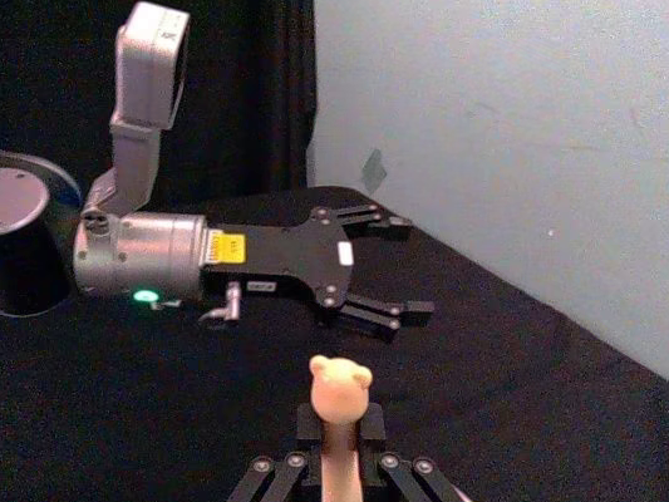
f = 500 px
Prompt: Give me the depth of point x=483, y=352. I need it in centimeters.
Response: 45.7

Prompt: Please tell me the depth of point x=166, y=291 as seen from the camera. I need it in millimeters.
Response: 308

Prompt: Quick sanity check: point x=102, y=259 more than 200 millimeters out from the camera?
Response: yes

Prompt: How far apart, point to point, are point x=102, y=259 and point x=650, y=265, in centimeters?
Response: 43.9

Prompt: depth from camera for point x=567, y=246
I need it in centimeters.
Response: 50.7

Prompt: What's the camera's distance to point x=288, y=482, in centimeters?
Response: 12.1

